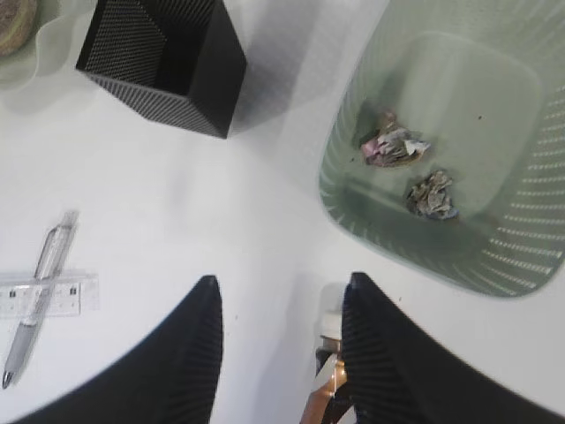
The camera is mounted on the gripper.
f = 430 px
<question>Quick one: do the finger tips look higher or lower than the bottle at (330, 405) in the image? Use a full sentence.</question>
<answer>In the image, the finger tips appear higher than the bottle at (330, 405).</answer>
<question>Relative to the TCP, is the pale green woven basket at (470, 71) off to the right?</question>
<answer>Yes</answer>
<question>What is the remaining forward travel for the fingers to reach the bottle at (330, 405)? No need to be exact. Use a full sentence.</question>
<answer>Along where the gripper points, the separation between its tips and the bottle at (330, 405) is 11 centimeters.</answer>
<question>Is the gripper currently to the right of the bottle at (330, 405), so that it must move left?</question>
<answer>No</answer>
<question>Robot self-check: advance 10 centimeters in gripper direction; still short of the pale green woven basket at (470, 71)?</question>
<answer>Yes</answer>
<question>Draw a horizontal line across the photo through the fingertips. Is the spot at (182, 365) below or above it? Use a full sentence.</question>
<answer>The spot at (182, 365) appears below the fingertips in the photo.</answer>
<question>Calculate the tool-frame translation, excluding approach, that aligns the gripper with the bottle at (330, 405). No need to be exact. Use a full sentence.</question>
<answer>The in-plane displacement from the gripper axis to the bottle at (330, 405) amounts to 4 centimeters right and 17 centimeters down.</answer>
